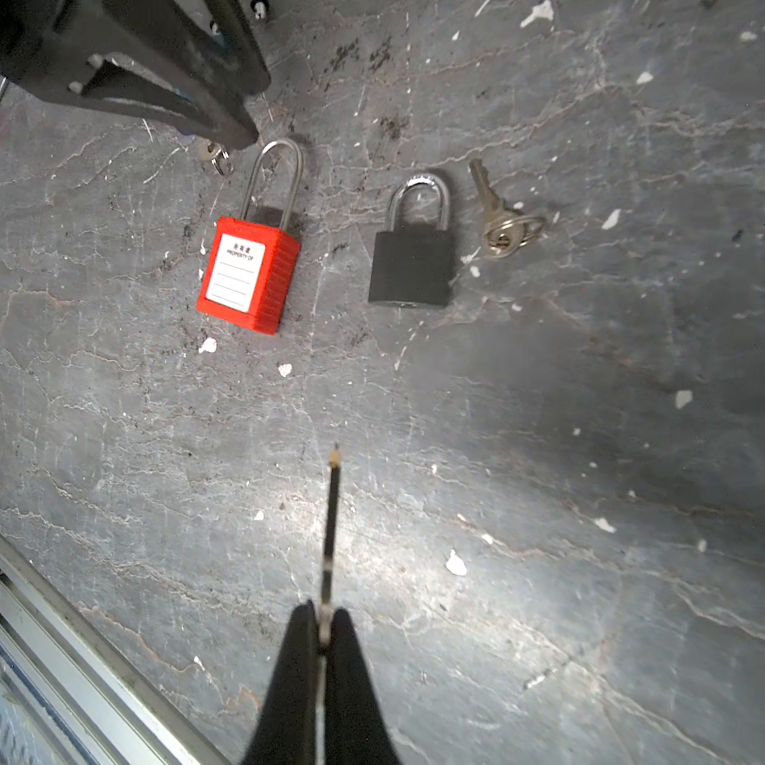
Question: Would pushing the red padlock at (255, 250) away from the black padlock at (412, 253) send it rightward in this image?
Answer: no

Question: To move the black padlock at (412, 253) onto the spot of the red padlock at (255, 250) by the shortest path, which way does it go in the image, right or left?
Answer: left

